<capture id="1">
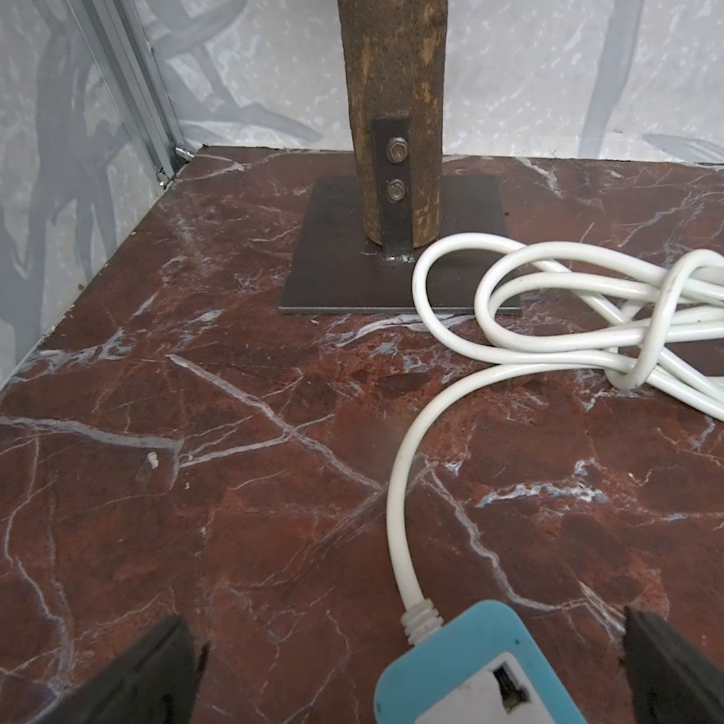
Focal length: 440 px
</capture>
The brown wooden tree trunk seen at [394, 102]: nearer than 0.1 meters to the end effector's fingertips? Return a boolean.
False

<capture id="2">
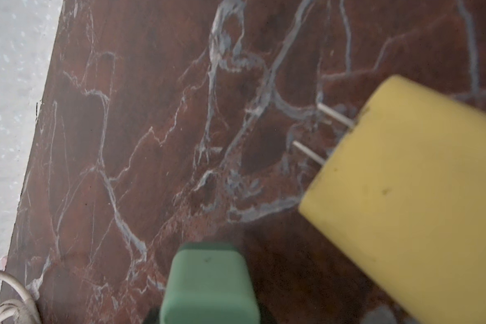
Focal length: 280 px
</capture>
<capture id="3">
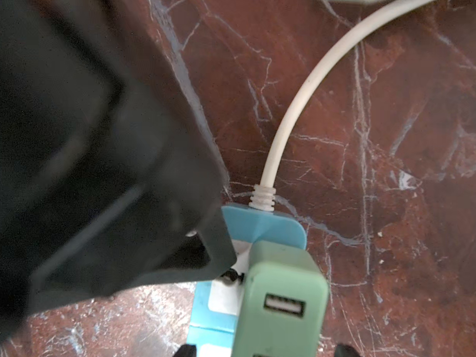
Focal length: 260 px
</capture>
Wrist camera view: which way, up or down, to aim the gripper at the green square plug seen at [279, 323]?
Up.

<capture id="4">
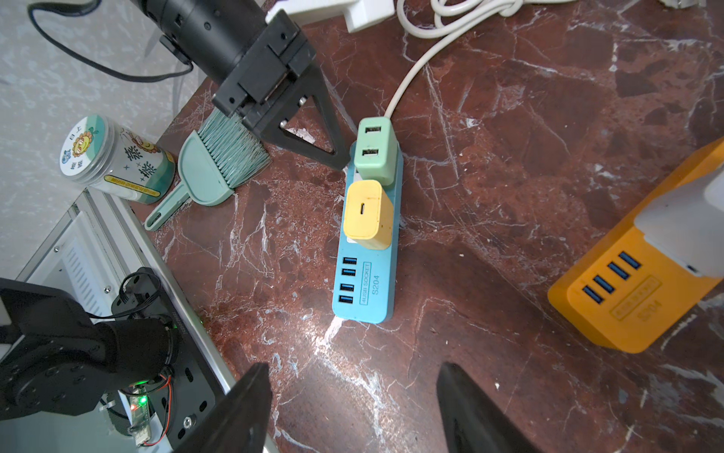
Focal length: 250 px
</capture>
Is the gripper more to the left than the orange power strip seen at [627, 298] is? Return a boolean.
True

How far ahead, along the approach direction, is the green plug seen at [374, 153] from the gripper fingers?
0.13 meters.

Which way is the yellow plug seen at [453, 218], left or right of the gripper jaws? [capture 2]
Right.

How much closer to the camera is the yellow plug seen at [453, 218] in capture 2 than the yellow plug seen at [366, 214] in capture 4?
0.13 meters.

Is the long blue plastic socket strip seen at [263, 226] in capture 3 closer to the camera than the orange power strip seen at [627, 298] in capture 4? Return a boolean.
True

